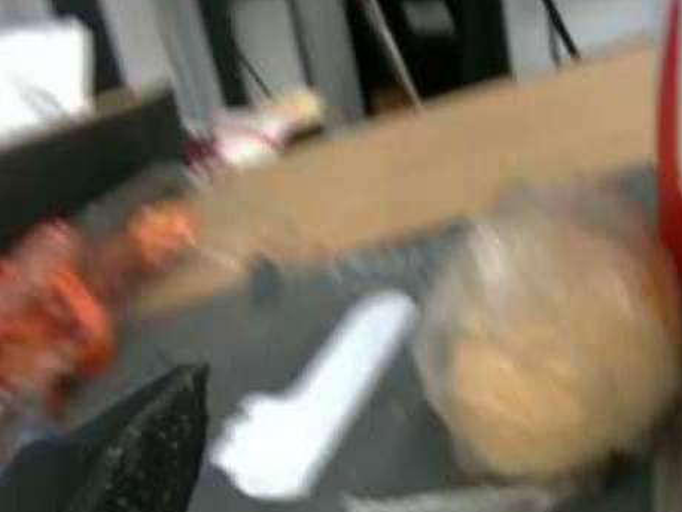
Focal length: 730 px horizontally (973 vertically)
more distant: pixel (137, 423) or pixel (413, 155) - Pixel (413, 155)
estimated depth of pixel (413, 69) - 2.59 m
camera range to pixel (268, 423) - 0.32 m
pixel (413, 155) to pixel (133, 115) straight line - 0.22 m
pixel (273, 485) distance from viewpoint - 0.28 m
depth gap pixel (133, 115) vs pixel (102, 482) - 0.51 m
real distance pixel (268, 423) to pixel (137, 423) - 0.21 m
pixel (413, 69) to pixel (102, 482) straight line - 2.56 m
